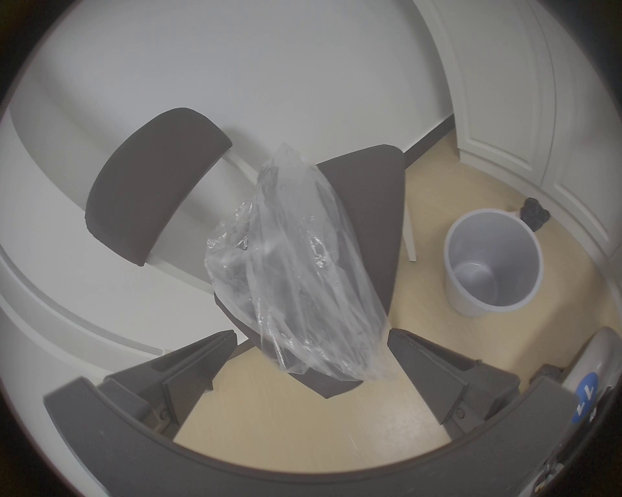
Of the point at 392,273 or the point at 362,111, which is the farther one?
the point at 362,111

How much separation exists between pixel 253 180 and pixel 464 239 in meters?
0.61

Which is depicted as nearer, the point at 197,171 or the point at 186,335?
the point at 197,171

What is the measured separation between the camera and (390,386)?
0.39 meters

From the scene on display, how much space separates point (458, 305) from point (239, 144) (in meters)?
0.81

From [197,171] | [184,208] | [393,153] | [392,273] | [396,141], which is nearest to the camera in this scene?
[392,273]

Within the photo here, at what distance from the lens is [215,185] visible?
20.50 inches

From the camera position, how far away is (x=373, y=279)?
16.5 centimetres

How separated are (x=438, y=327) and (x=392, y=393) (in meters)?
0.24

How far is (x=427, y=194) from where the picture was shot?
626 millimetres

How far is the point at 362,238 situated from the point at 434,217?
0.58 m

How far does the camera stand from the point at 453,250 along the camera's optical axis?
1.137ft

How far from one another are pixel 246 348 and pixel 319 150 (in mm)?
977

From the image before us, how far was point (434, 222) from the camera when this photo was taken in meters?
0.56

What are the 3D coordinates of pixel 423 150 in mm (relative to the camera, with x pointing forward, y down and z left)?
(711, -533, -608)

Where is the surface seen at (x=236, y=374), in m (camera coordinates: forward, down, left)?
(0.735, 0.686, 0.405)

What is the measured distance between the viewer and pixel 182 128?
28.0 cm

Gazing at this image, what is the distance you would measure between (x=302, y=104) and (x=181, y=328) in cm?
91.9

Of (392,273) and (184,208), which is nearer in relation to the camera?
(392,273)

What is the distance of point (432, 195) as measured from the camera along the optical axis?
60.7cm

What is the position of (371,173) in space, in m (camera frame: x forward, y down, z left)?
(0.243, -0.120, -0.097)

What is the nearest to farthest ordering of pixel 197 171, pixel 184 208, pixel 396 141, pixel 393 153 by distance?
1. pixel 393 153
2. pixel 197 171
3. pixel 184 208
4. pixel 396 141

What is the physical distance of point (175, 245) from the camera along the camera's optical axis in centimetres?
39.1
